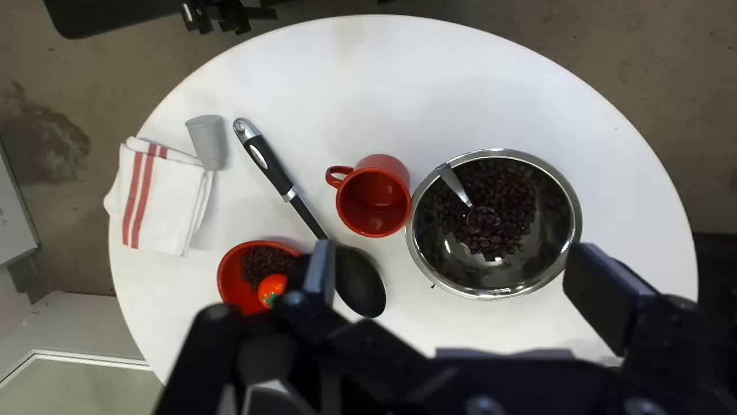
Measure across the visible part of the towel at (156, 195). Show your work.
Actual size ≈ 15.7 cm
Edges: (141, 248), (171, 149)
Size in pixels = √((171 − 141)² + (248 − 149)²) = 103 px
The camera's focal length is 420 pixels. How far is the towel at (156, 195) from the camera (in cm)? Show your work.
Distance = focal length × actual size ÷ size in pixels = 420 × 15.7 ÷ 103 = 64.0 cm
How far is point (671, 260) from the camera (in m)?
0.56
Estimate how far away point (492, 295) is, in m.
0.52
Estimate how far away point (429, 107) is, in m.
0.53
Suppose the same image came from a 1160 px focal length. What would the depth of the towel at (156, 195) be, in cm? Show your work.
Distance = focal length × actual size ÷ size in pixels = 1160 × 15.7 ÷ 103 = 176.8 cm
